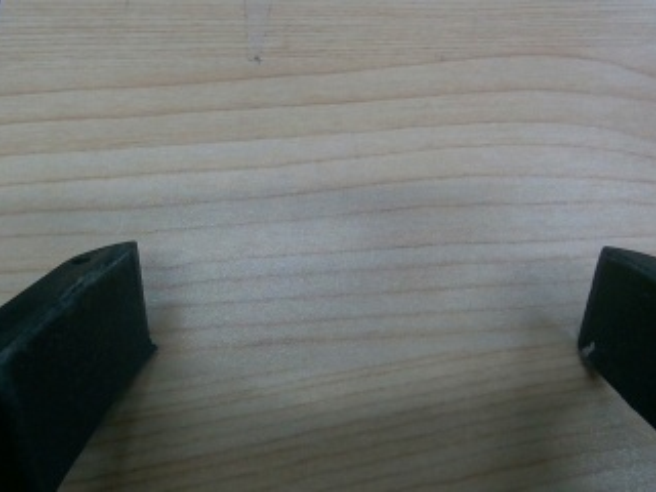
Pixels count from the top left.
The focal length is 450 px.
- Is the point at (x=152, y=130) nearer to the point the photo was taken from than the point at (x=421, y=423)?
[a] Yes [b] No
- [b] No
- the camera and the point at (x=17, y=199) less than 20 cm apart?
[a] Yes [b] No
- [a] Yes
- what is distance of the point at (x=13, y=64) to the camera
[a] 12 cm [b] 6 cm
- [a] 12 cm
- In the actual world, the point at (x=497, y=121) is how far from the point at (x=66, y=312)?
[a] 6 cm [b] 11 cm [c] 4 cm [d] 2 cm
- [b] 11 cm
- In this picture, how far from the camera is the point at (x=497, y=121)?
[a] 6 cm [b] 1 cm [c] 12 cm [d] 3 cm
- [c] 12 cm
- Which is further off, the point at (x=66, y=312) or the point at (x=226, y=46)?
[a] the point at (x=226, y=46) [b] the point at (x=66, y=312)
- [a] the point at (x=226, y=46)
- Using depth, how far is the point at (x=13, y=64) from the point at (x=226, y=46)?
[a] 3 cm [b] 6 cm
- [b] 6 cm
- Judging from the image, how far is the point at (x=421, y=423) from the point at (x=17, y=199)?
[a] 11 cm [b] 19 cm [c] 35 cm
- [a] 11 cm
